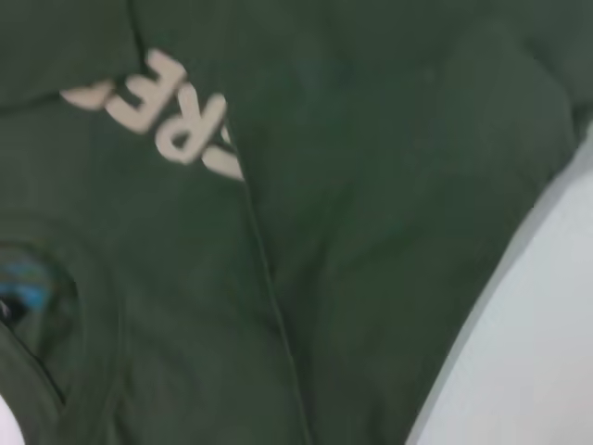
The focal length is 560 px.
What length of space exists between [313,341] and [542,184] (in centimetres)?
15.0

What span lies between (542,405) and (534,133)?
145 millimetres

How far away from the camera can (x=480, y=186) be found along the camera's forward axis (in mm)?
312

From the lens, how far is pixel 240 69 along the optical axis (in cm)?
36.6

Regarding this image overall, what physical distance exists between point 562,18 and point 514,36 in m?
0.031

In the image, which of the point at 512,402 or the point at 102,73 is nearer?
the point at 512,402

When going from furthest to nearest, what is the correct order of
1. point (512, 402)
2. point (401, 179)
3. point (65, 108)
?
point (65, 108)
point (401, 179)
point (512, 402)

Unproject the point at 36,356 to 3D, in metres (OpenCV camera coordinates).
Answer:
(-0.154, 0.077, 0.329)

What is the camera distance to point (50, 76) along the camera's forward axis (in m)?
0.393

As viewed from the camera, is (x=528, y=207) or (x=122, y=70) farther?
(x=122, y=70)

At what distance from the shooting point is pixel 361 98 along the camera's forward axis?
1.122 feet

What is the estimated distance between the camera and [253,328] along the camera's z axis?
311 mm

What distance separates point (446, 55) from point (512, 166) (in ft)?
0.269

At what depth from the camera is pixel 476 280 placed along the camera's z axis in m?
0.297

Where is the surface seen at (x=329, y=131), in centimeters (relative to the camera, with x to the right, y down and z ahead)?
(1.7, -5.6, 33.9)

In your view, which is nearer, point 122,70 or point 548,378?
point 548,378

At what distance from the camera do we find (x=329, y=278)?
0.311 metres

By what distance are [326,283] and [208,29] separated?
0.641ft

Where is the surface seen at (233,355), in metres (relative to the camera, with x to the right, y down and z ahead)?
(-0.038, 0.072, 0.308)

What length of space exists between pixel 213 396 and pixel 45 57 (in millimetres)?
267

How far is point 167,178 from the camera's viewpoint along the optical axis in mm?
352

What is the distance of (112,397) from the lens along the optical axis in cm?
31.3

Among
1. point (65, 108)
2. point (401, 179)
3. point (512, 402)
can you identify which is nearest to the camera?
point (512, 402)
